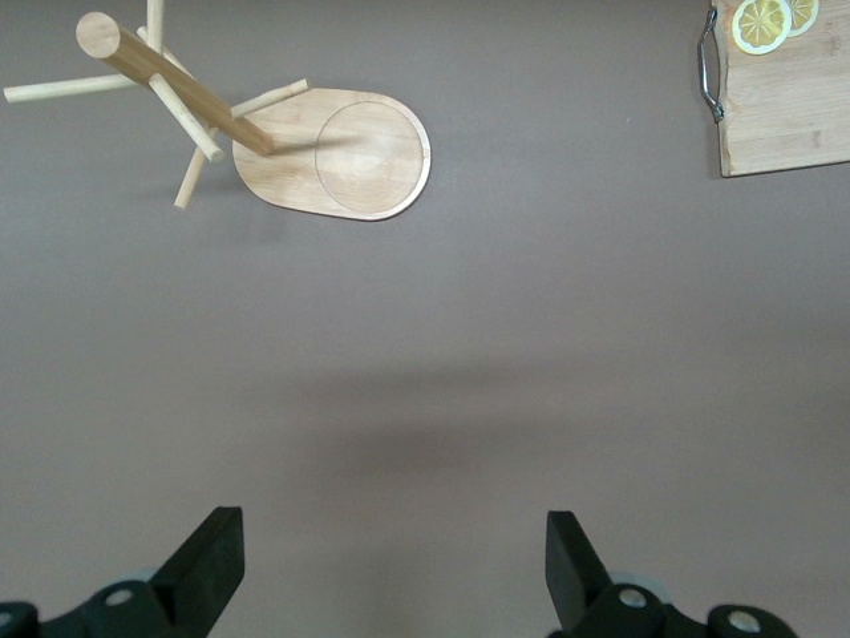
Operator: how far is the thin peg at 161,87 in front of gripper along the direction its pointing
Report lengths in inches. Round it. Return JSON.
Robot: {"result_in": 7}
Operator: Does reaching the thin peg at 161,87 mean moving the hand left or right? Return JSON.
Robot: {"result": "left"}
